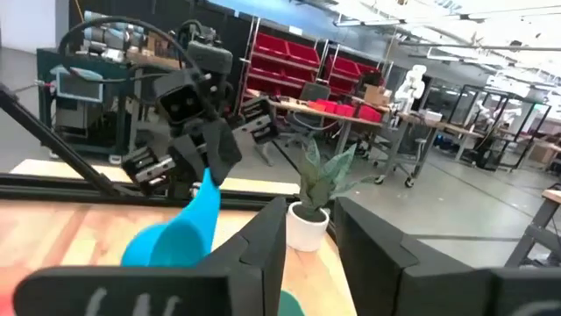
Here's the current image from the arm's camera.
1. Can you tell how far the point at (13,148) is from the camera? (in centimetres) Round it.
About 222 centimetres.
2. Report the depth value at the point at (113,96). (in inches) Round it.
Maybe 95 inches.
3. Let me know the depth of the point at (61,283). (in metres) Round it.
I'd estimate 0.04 metres.
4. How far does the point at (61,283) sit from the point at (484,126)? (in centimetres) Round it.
It's about 660 centimetres.
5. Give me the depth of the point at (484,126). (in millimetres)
5340 millimetres from the camera.
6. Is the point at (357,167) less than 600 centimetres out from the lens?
yes
